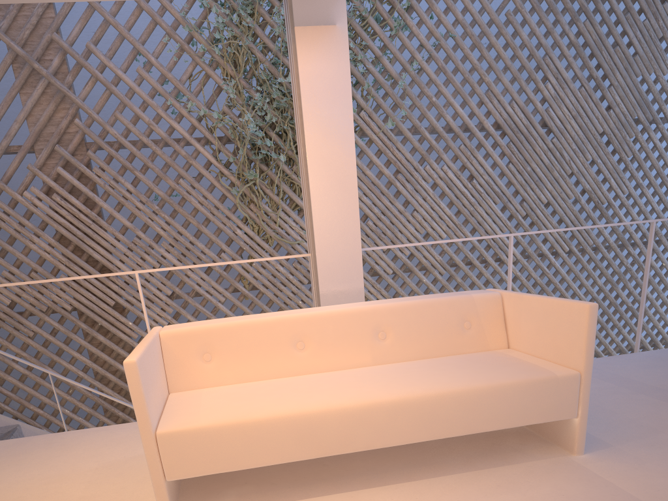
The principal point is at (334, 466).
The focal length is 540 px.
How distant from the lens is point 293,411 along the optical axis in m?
1.11

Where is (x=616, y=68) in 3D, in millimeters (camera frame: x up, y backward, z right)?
(2493, -3366, 1769)

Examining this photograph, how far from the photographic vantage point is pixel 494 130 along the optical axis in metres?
3.34

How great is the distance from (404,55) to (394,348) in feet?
12.9

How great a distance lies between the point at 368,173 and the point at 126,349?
176cm

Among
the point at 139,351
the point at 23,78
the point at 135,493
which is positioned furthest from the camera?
the point at 23,78

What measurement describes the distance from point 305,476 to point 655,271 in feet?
12.9

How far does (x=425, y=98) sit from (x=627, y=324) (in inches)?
93.8

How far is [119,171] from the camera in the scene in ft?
9.27

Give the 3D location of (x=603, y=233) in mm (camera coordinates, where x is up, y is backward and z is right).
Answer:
(1627, -3745, 1882)

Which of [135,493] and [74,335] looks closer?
[135,493]

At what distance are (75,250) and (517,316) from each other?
2525 mm

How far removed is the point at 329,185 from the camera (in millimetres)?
1634

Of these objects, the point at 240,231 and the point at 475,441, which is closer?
the point at 475,441

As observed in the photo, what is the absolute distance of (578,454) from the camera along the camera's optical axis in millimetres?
1272

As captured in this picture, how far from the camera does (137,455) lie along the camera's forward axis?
1.55 metres

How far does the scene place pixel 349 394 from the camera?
116 centimetres

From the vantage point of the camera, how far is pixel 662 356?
2056 millimetres

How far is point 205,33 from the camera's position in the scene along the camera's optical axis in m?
3.84

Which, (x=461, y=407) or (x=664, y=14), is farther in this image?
(x=664, y=14)

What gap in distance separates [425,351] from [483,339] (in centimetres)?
17

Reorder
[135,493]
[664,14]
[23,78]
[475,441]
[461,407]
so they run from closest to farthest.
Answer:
1. [461,407]
2. [135,493]
3. [475,441]
4. [23,78]
5. [664,14]

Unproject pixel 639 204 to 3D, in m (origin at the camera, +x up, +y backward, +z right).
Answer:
(1.83, -3.75, 2.14)
